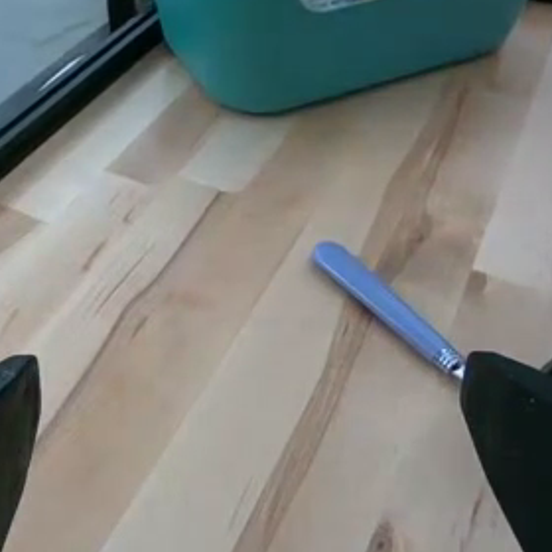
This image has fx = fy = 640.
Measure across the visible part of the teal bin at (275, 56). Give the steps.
Real span: about 24.1 cm
Opposite edges: (157, 1), (493, 50)
Span in the image = sqrt((493 - 157)^2 + (50 - 1)^2) = 340 px
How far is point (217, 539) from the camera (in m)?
0.242
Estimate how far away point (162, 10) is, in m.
0.451
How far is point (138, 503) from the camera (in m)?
0.253
